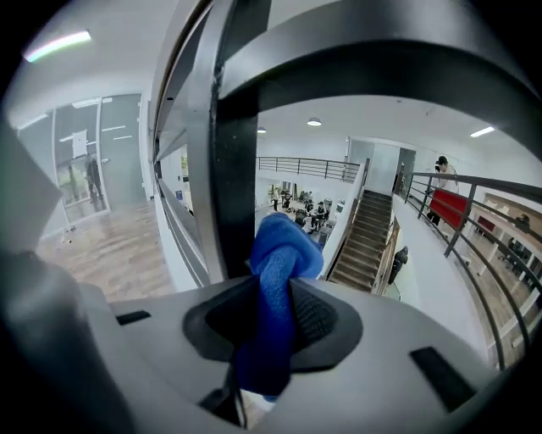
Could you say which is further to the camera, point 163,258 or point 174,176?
point 174,176

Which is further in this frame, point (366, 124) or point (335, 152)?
point (335, 152)

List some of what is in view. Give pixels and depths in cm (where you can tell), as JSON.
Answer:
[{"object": "blue cloth", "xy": [280, 280]}, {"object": "staircase", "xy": [365, 241], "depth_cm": 347.1}, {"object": "post", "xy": [236, 186]}]

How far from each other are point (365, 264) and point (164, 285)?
4.329 m

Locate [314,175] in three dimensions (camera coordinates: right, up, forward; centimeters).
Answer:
(211.8, 188.3, 608.6)

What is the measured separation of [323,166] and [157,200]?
635.3 cm

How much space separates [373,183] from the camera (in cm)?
557.2

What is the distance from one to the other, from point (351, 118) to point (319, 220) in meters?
4.915

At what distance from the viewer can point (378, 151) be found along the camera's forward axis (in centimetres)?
504.7

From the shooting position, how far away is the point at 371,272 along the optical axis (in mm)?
2871

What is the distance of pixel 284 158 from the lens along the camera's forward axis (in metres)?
7.053

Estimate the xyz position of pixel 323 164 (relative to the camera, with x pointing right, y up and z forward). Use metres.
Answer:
(2.474, 2.370, 5.766)

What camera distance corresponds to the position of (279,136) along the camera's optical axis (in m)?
7.039

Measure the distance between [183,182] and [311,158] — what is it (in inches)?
258.02

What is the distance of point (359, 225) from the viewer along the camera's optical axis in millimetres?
3846

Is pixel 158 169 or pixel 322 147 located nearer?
pixel 158 169

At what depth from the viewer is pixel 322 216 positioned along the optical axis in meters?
6.410

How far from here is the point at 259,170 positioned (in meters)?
8.400
